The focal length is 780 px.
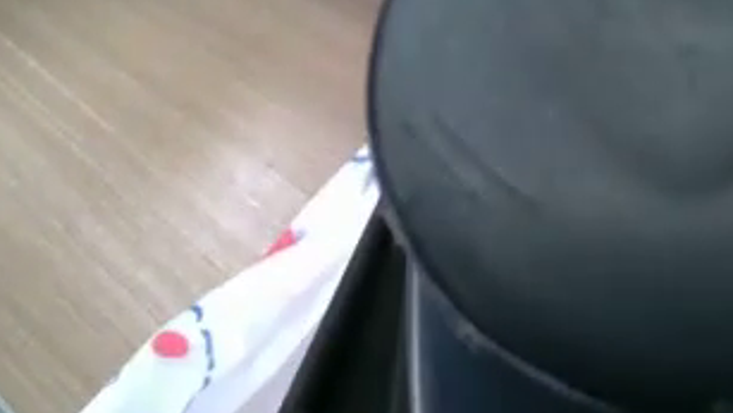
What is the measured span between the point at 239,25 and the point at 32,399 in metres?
0.234

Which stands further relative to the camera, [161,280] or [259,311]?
[161,280]

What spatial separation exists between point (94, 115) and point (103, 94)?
0.052ft

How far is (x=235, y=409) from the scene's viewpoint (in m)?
0.263

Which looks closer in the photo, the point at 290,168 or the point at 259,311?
the point at 259,311

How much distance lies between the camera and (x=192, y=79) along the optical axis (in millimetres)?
466

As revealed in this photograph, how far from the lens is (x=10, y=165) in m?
0.468

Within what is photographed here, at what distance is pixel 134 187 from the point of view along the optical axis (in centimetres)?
43.1

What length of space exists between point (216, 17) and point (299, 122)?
111mm

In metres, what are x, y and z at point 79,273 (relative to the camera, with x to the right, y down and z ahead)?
(-0.138, 0.033, 0.409)

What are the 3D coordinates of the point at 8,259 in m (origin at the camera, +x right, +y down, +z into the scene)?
(-0.179, 0.027, 0.429)

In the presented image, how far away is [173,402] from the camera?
243 millimetres

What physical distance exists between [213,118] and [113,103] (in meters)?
0.067

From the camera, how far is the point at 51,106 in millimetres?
487

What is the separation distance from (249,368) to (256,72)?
236 mm

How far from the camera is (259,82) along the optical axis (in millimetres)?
450

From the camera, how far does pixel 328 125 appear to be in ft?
1.368

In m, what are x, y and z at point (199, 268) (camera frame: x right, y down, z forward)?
(-0.077, 0.030, 0.389)

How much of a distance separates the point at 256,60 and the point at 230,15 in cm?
4.7

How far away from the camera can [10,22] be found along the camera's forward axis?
0.543 metres
